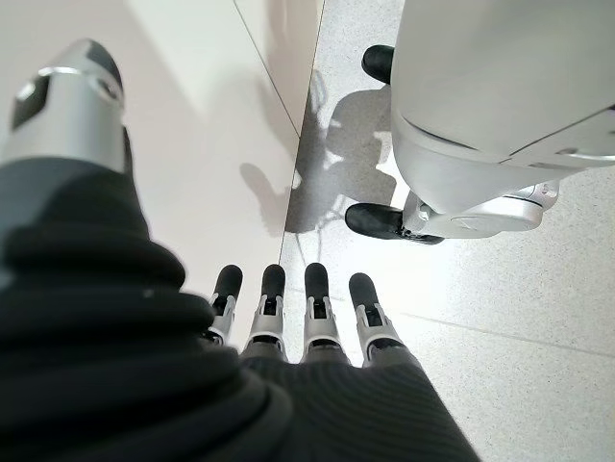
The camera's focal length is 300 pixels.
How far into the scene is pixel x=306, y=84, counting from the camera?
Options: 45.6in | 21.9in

21.9in

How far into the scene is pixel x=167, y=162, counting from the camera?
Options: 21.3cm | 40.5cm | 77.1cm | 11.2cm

21.3cm

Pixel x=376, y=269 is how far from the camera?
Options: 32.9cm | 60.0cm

60.0cm

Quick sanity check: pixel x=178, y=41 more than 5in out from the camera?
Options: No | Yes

Yes

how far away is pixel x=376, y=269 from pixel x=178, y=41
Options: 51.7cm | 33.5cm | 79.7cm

51.7cm

